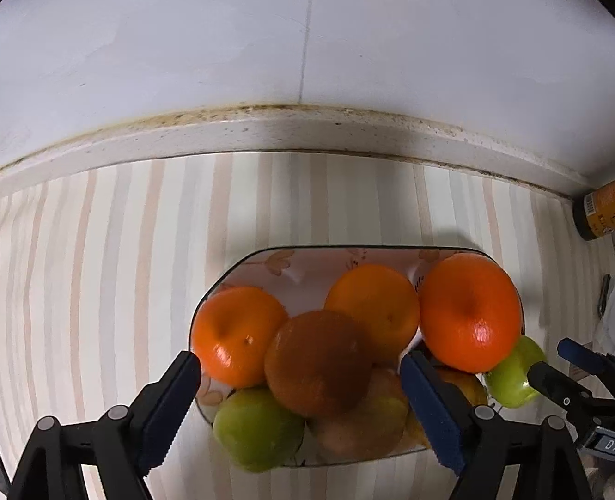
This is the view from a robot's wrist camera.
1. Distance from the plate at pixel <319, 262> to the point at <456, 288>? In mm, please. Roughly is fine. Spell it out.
Ninety-three millimetres
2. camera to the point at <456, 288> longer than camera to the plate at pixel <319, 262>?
Nope
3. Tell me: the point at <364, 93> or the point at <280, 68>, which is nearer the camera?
The point at <280, 68>
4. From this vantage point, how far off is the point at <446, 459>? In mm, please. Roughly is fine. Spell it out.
Sixty-one millimetres
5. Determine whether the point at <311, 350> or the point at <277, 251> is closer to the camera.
The point at <311, 350>
